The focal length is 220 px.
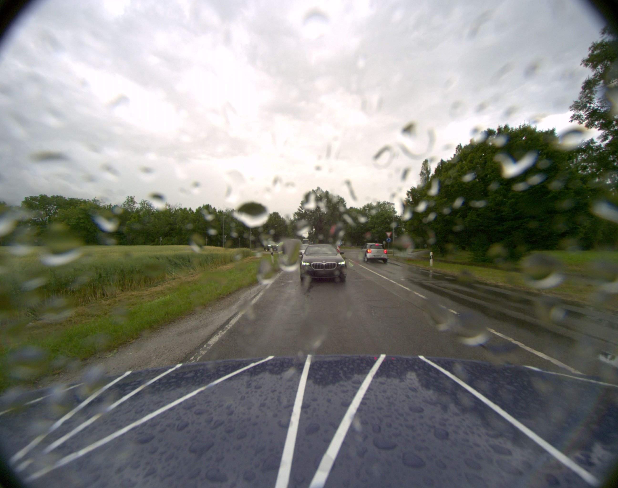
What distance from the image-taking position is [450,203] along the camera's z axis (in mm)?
17016

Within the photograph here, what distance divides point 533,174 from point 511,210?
2.59 metres

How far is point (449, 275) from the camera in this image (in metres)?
11.2

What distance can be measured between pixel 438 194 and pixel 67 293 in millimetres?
22157

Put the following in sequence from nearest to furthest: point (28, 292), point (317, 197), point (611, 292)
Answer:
point (28, 292) < point (611, 292) < point (317, 197)

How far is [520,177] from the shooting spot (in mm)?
13560

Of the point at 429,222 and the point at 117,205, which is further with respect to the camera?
the point at 117,205

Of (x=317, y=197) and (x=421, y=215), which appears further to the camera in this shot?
(x=317, y=197)

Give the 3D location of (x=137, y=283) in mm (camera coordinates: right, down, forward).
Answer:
(-6555, 1414, 8227)

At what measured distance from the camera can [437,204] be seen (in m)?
17.6

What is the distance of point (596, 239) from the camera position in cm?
5392

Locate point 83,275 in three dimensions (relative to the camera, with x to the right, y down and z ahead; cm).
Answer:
(-708, 90, 677)

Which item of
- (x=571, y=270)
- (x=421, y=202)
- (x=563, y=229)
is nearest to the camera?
(x=571, y=270)

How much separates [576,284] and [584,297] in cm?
298

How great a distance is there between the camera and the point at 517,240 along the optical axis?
14620 millimetres

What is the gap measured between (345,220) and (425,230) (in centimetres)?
2135

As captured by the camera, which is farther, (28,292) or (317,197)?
(317,197)

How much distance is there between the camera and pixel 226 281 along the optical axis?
923 cm

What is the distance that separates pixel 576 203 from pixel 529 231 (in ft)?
8.50

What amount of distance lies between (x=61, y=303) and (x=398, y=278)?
1146 centimetres

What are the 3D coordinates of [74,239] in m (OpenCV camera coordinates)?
(-67.22, -2.03, 61.86)

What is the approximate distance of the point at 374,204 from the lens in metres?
70.4

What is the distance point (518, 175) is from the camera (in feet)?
52.2
